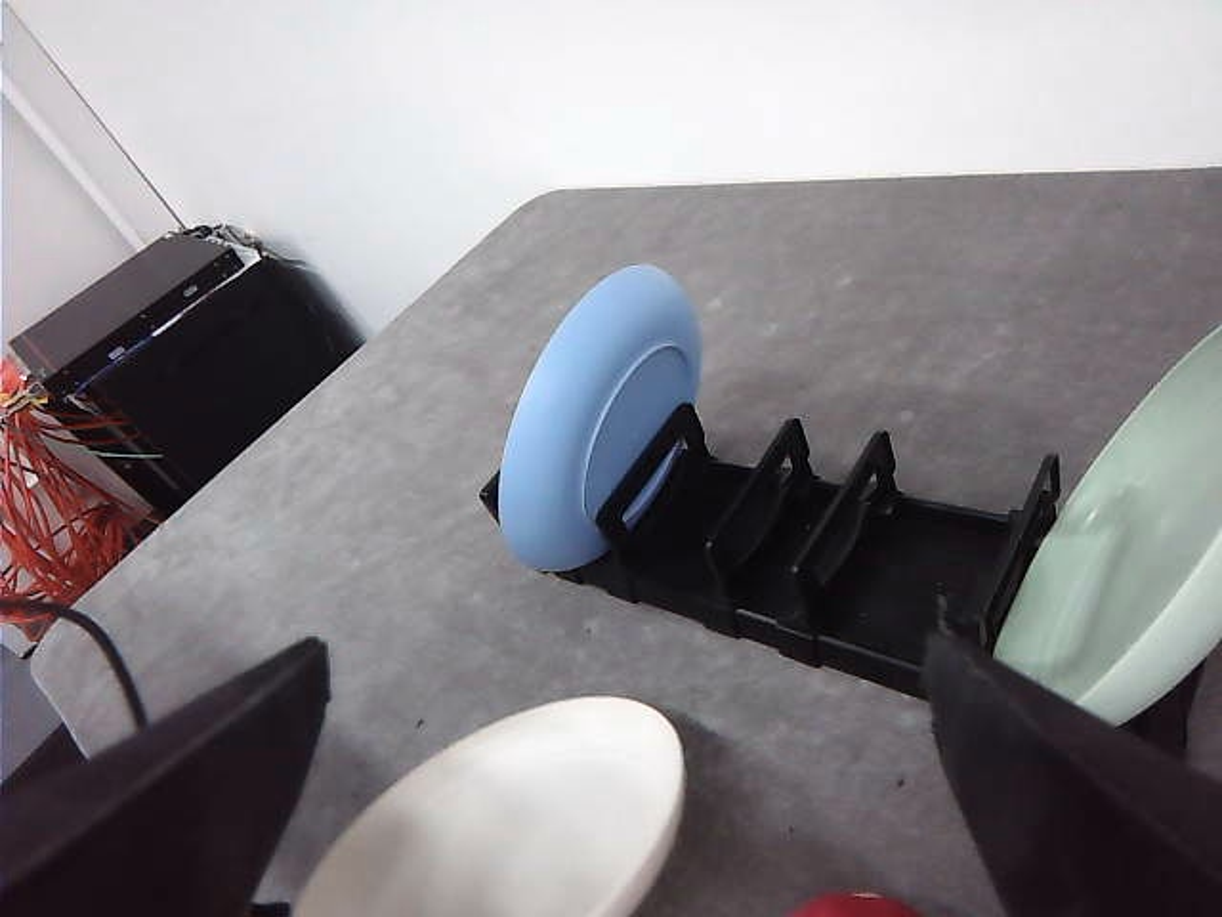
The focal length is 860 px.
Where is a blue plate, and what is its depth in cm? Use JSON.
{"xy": [617, 367], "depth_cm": 46.8}
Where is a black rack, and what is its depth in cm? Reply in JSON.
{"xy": [837, 574], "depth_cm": 47.8}
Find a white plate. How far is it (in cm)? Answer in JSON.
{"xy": [545, 816], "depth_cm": 42.9}
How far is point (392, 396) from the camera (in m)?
0.88
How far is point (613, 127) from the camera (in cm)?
97.0
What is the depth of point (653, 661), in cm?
51.5
